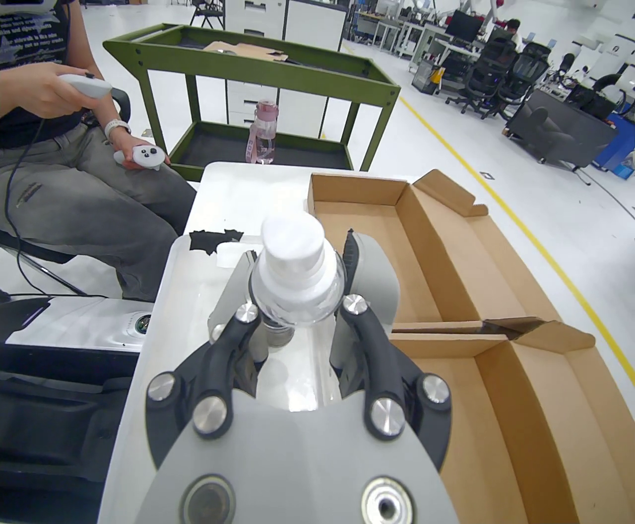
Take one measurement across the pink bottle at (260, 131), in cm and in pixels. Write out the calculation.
Physical size ≈ 9.4 cm
Edges: (249, 130), (275, 133)
Apparent size = √((275 − 249)² + (133 − 130)²) = 26 px
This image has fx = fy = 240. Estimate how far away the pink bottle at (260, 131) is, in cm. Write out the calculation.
Distance = focal length × physical size ÷ apparent size = 240 × 9.4 ÷ 26 = 86.8 cm
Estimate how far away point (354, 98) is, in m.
0.613
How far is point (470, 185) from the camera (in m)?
1.979
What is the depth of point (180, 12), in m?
3.995
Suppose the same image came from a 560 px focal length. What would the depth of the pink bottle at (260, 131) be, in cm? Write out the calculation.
Distance = focal length × physical size ÷ apparent size = 560 × 9.4 ÷ 26 = 202.5 cm
